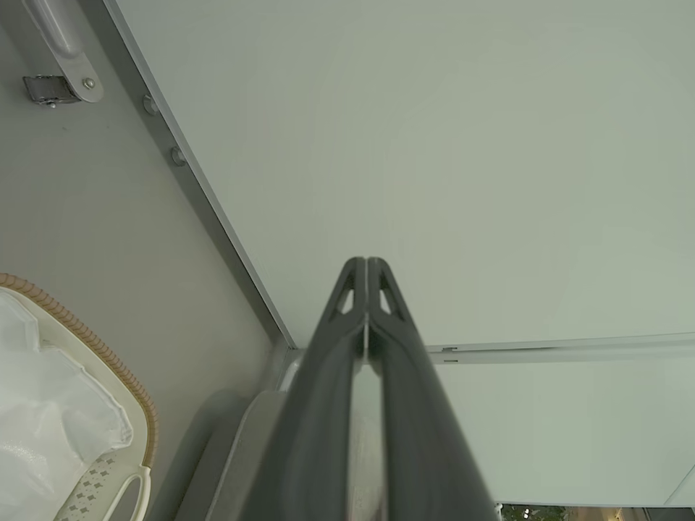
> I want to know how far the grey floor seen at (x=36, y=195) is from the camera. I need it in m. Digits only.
0.46
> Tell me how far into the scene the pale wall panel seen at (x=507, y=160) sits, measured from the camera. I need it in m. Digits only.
0.55
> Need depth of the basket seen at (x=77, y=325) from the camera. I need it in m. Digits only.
0.35
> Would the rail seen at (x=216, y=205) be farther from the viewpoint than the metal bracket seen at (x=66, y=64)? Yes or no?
yes
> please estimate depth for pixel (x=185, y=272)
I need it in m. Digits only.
0.71
